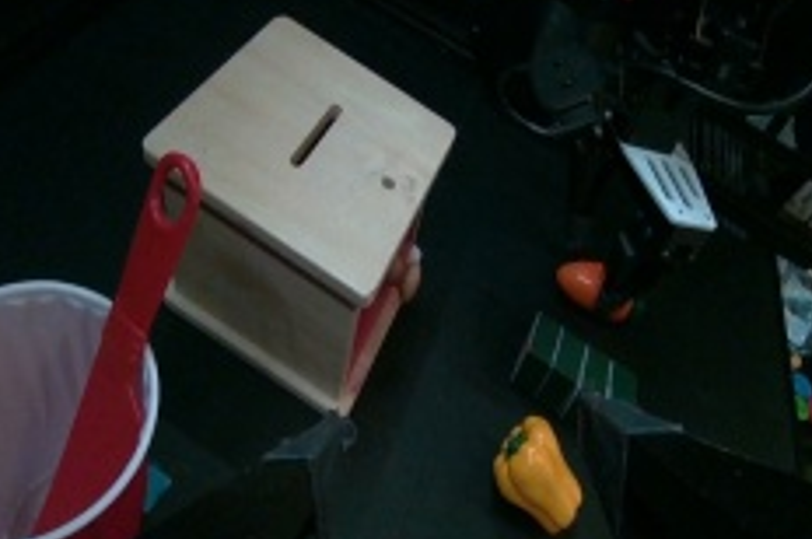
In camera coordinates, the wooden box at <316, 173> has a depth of 36.1 centimeters.
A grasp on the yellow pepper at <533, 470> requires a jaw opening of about 4.5 centimeters.
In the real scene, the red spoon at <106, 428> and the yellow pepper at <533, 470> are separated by 25.8 centimeters, point to point.
